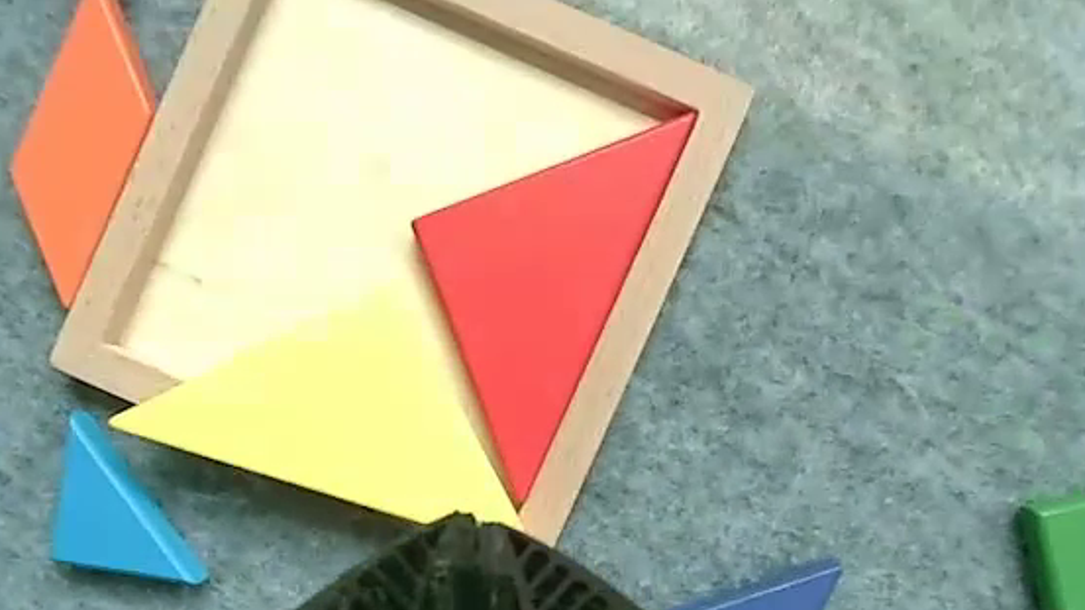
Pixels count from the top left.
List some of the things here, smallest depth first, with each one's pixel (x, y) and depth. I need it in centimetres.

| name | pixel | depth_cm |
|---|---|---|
| red triangle block | [528, 273] | 19.4 |
| blue triangle block | [104, 520] | 19.5 |

